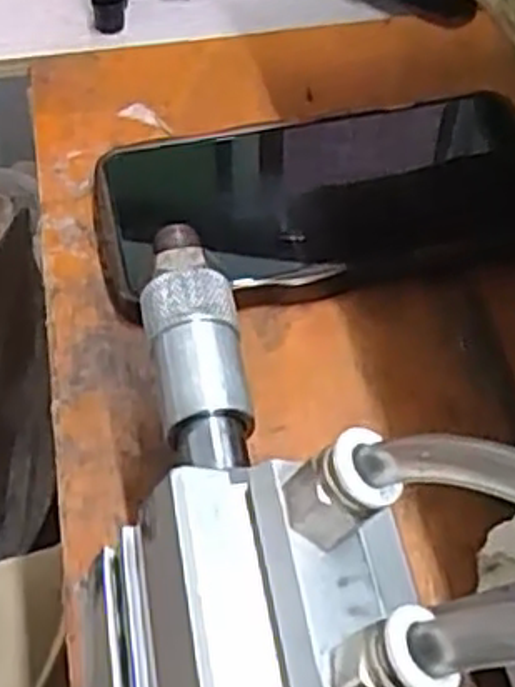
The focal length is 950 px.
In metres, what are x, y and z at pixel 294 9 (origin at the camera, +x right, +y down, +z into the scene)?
(0.018, -0.160, 0.442)

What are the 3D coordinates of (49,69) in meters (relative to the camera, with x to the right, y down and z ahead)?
(-0.092, -0.120, 0.403)

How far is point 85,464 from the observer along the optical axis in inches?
11.53

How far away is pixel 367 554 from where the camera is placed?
7.40 inches

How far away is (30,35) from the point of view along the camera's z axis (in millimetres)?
413

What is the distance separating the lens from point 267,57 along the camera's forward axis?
40.7 cm

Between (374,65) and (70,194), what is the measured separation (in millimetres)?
146

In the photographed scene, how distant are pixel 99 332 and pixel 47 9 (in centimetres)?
19.3

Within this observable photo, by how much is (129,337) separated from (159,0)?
19.8cm

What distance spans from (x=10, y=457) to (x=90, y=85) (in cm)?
42.0

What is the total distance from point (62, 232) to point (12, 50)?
0.379 ft

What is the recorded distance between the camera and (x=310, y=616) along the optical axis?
0.575 ft

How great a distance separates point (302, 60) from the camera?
40.5 cm

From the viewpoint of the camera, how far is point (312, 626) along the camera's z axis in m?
0.17

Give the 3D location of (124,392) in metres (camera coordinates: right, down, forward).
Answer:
(-0.043, 0.015, 0.310)

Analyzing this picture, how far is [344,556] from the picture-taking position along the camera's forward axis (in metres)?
0.18

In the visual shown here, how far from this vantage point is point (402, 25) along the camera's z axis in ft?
1.39
